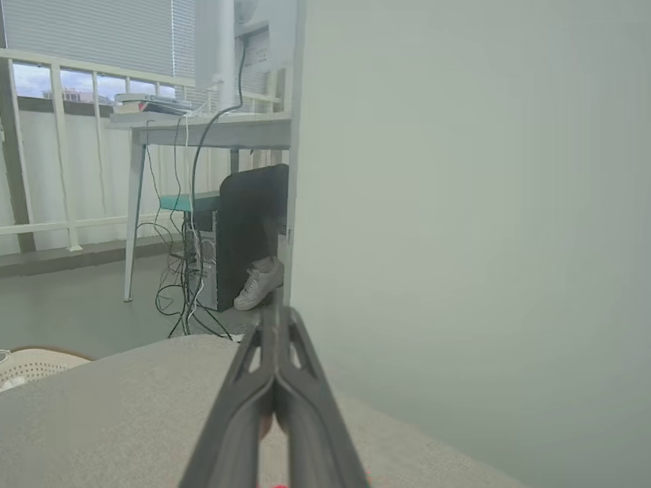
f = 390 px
depth reading for the spot at pixel [385, 143] (centimetres):
71
farther from viewpoint the spot at pixel [207, 355] vs the spot at pixel [454, 226]:
spot at pixel [454, 226]
direct distance the spot at pixel [631, 60]–the spot at pixel [385, 143] (centimetres):
33
measured depth of the spot at pixel [385, 394] (centimetres):
78
the spot at pixel [294, 154] camera depth (centimetres):
82
viewer distance to the spot at pixel [631, 60] (centimetres):
51
straight-line distance the spot at pixel [207, 355] to the spot at pixel [385, 394] (centimetres):
38
estimated depth of the spot at pixel [52, 26] (centimetres):
156
